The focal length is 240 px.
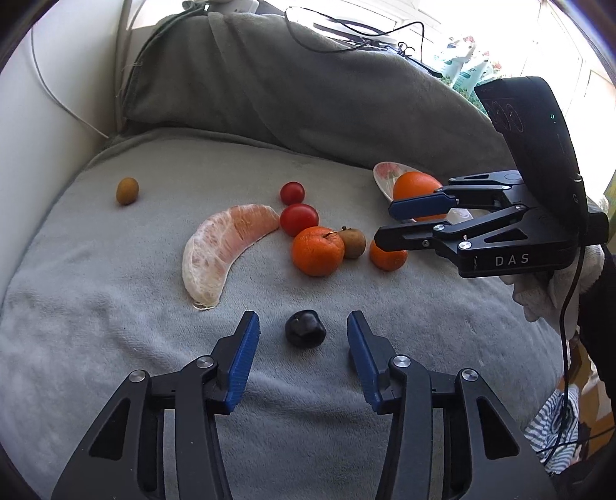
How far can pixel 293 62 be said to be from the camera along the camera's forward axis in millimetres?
217

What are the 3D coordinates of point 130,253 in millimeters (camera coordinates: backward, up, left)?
(-149, 2, 136)

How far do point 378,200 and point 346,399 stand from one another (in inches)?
9.68

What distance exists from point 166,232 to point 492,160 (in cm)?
55.9

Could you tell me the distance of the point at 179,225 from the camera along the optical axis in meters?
0.182

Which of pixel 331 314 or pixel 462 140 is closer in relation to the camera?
pixel 331 314

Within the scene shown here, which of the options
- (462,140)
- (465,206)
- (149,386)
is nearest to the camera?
(149,386)

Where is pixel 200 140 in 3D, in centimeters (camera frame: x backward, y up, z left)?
(-28.7, 16.5, 14.8)

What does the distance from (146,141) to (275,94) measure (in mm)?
192

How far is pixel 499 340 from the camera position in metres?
0.183

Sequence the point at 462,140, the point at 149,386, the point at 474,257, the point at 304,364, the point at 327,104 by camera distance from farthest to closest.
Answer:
the point at 462,140 > the point at 327,104 > the point at 304,364 > the point at 474,257 > the point at 149,386

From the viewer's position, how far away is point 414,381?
0.209ft

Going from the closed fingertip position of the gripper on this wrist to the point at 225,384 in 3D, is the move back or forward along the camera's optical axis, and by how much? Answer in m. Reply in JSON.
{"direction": "back", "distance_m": 0.064}

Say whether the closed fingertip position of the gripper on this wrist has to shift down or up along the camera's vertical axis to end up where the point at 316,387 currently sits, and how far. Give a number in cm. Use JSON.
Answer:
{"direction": "down", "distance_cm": 4.3}

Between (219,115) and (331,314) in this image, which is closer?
(331,314)

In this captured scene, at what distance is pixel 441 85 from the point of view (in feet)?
0.816

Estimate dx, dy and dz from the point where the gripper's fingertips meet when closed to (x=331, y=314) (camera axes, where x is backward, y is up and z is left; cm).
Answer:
(-3.3, -0.7, -2.0)

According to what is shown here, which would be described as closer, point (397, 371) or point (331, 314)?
point (397, 371)

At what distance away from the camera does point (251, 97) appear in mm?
256

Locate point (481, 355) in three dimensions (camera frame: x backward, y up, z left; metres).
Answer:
(-0.165, -0.097, -0.172)

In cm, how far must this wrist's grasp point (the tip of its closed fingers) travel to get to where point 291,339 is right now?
1.7

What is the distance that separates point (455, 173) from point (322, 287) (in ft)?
1.277

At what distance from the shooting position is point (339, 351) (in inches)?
5.71

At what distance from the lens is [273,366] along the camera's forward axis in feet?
0.425

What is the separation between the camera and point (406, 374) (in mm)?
67

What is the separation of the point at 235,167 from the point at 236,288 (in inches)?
6.55

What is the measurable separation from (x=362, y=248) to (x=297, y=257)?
0.062m
